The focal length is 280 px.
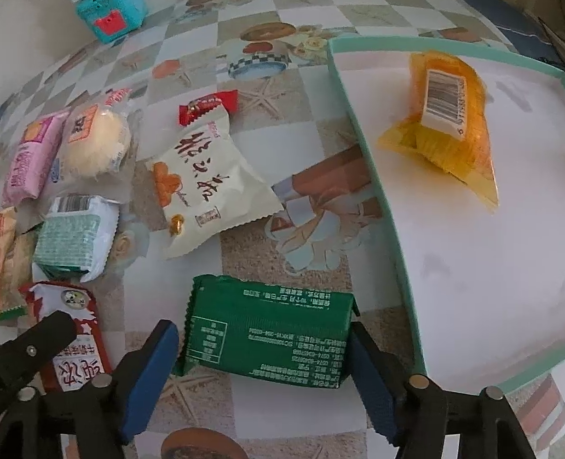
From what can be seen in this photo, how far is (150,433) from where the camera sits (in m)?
0.118

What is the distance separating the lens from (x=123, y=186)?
0.587 ft

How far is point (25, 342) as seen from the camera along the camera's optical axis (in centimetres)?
7.7

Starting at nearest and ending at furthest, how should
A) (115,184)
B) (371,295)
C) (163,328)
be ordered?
(163,328) < (371,295) < (115,184)

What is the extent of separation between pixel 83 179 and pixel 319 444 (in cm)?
22.0

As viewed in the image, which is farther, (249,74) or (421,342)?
(249,74)

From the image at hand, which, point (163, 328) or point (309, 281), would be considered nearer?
point (163, 328)

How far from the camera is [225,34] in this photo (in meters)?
0.235

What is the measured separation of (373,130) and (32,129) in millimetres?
305

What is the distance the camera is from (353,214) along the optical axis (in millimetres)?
152

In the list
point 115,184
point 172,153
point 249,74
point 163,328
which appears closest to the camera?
point 163,328

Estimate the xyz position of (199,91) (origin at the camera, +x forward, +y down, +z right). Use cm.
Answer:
(20.4, -11.4, -6.5)

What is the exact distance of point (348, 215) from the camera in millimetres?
152

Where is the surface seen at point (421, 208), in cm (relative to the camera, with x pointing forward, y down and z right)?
(14.6, -1.3, 7.8)

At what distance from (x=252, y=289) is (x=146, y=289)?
7.6 centimetres

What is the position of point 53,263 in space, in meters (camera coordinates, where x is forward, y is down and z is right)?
(0.134, 0.019, -0.144)

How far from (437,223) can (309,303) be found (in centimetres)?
8.9

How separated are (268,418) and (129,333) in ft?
0.306

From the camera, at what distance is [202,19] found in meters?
0.259

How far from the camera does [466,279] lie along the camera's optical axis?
0.424ft

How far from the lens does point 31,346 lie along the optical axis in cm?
7.9

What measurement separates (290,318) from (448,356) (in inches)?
3.50

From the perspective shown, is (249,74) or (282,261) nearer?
(282,261)
